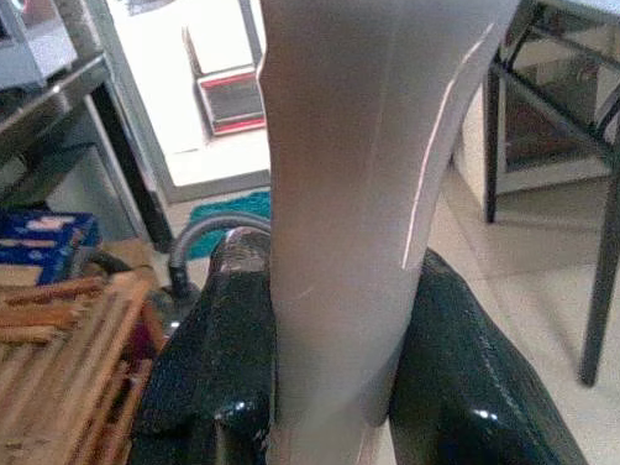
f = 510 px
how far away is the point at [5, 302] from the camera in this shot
The camera is 78.7 cm from the point at [5, 302].
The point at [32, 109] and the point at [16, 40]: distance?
Close to 15.2 cm.
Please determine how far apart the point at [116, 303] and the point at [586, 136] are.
Approximately 76.7 cm.
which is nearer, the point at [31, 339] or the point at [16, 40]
The point at [31, 339] is closer.
